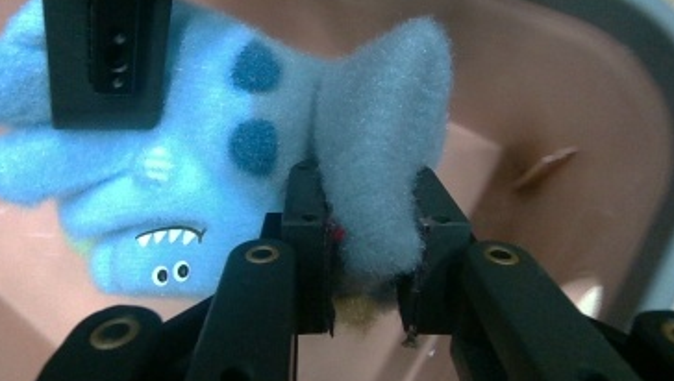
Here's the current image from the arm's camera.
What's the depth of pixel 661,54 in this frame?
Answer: It's 8.2 centimeters away.
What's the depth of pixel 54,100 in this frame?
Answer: It's 8.6 centimeters away.
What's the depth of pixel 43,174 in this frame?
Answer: It's 10.1 centimeters away.
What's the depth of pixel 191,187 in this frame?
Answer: It's 10.8 centimeters away.
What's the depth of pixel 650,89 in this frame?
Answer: It's 8.7 centimeters away.
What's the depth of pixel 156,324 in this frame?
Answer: It's 5.8 centimeters away.
